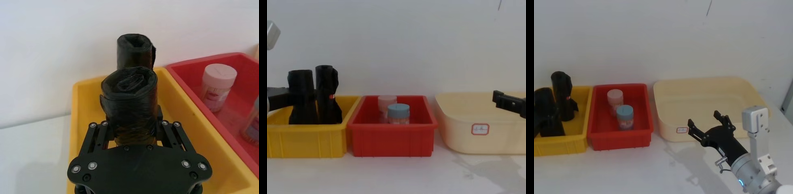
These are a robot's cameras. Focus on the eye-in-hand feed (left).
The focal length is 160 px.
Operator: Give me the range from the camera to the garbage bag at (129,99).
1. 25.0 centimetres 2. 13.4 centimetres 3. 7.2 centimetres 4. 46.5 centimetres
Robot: 2. 13.4 centimetres
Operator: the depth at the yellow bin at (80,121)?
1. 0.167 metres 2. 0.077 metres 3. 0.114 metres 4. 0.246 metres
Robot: 4. 0.246 metres
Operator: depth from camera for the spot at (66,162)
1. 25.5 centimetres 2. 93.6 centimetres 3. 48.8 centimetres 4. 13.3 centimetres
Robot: 1. 25.5 centimetres
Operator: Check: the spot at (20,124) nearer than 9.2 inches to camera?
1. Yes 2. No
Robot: 2. No
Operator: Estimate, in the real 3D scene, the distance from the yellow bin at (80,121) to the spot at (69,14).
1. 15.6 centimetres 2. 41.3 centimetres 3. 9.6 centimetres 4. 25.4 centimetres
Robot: 1. 15.6 centimetres
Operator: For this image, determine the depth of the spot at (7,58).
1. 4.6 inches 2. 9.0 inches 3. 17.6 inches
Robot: 2. 9.0 inches
